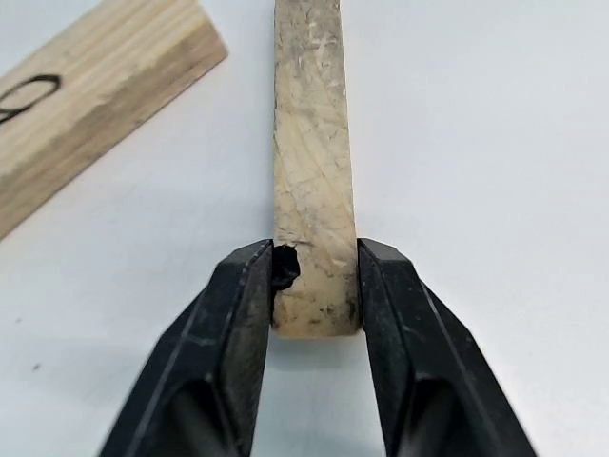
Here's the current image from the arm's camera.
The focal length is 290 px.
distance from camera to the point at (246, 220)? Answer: Around 0.114 meters
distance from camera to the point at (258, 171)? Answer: Around 0.119 meters
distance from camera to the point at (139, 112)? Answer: Around 0.124 meters
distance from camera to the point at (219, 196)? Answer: Around 0.117 meters
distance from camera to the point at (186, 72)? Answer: Around 0.126 meters
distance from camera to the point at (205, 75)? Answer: Around 0.133 meters
